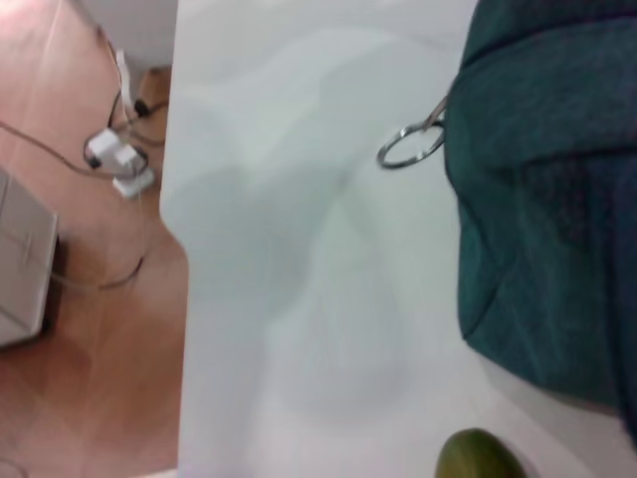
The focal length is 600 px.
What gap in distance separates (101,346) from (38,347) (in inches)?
5.71

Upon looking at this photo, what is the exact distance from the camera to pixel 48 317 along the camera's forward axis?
1.329m

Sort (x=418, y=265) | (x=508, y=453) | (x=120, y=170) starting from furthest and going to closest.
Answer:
(x=120, y=170), (x=418, y=265), (x=508, y=453)

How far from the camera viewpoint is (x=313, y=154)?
40.9cm

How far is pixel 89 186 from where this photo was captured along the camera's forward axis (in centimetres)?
152.6

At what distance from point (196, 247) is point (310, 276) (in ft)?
0.268

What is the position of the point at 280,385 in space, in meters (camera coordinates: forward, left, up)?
(0.314, 0.023, -0.075)

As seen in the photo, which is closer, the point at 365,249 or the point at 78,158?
the point at 365,249

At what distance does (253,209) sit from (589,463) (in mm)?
237

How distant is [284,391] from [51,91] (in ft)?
5.516

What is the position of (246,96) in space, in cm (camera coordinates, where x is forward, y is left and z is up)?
(46.4, 6.1, 11.2)

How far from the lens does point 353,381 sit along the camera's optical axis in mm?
306

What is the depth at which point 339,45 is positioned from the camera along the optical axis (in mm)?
477

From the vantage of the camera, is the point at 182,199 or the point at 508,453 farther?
the point at 182,199

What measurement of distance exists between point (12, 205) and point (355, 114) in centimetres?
109.1

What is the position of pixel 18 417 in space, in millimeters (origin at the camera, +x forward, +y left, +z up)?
(1204, 607, -349)

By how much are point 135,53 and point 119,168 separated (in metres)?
0.322

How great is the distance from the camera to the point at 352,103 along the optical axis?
1.416 feet

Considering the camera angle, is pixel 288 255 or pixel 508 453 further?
pixel 288 255

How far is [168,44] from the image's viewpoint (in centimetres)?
149.6

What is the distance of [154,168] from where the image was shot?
1447 millimetres

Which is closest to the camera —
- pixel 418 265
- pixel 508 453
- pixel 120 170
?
pixel 508 453

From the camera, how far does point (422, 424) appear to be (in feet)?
0.937
